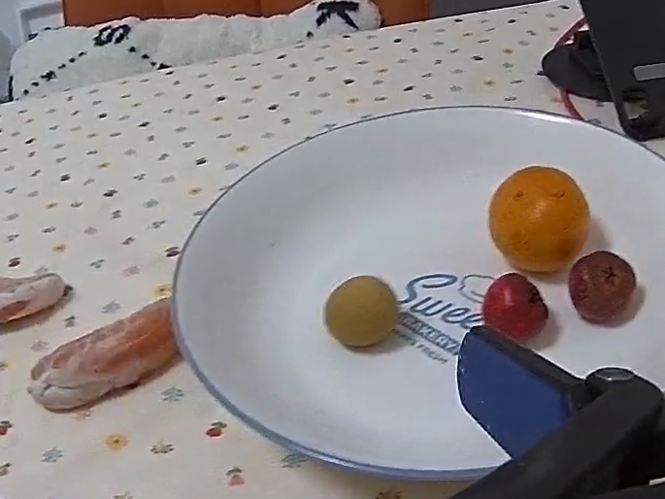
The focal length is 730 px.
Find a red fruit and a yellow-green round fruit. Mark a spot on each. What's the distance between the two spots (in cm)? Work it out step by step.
Red fruit: at (512, 305), depth ≈ 23.7 cm
Yellow-green round fruit: at (360, 310), depth ≈ 25.5 cm
Gap across the image ≈ 5.2 cm
Depth gap = 25.5 - 23.7 = 1.8 cm
Distance = sqrt(gap across the image^2 + depth gap^2) = sqrt(5.2^2 + 1.8^2) = 5.5 cm
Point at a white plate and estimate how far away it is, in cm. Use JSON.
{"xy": [387, 195], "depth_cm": 33.0}
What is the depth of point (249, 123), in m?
0.464
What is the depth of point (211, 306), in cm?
26.8
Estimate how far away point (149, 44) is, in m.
0.829
